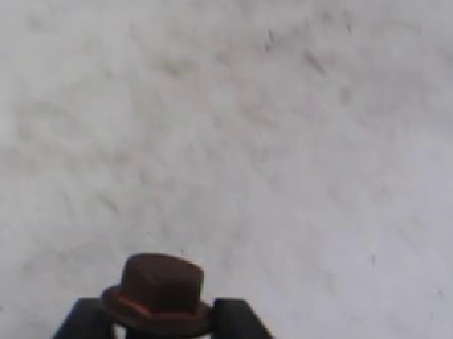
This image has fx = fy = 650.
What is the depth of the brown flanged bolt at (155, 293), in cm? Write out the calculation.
True span ≈ 1.5 cm
Endpoints: (119, 285), (206, 305)
Span in the image = √((206 - 119)² + (305 - 285)²) = 89 px
Distance from the camera = focal length × true span / span in the image = 650 × 1.5 / 89 = 11.0 cm
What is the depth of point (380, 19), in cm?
36.3
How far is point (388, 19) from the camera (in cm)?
36.4
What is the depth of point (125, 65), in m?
0.32
